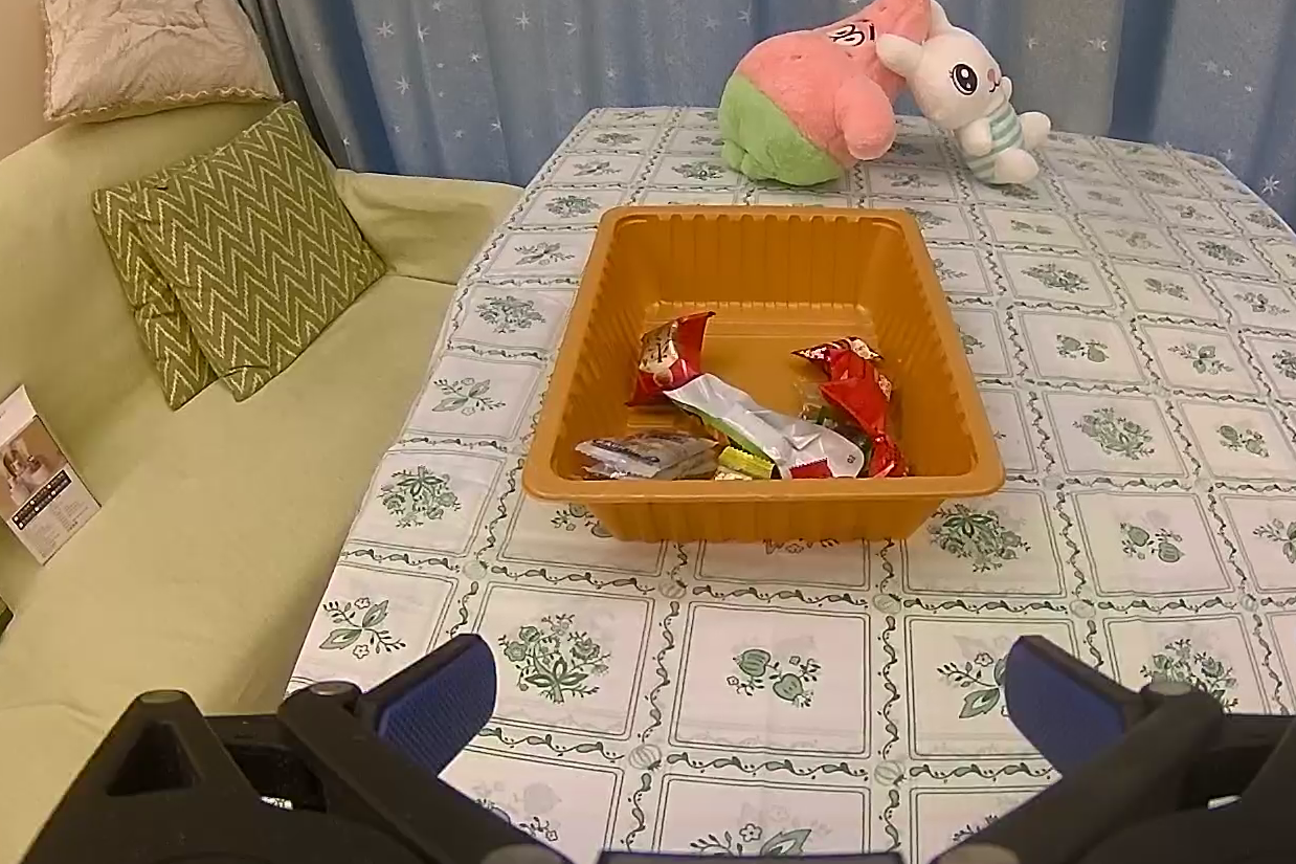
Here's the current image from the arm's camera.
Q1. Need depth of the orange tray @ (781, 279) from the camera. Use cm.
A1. About 53.8 centimeters.

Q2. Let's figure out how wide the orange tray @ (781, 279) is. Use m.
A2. About 0.213 meters.

